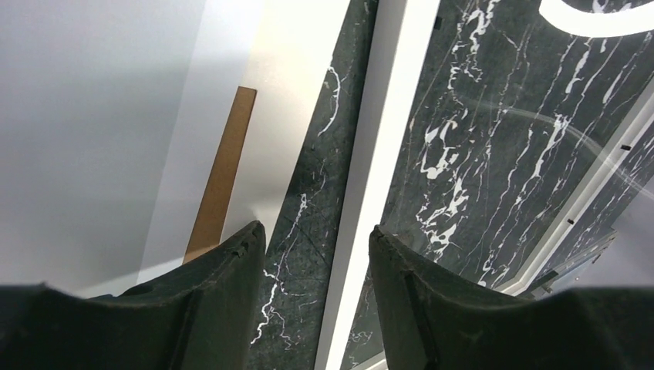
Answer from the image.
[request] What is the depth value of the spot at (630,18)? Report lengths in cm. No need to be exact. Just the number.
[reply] 21
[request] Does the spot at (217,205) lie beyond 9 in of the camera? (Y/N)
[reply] N
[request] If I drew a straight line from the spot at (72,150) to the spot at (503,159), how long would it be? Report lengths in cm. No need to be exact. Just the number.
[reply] 25
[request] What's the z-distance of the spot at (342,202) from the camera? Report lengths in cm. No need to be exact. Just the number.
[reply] 18
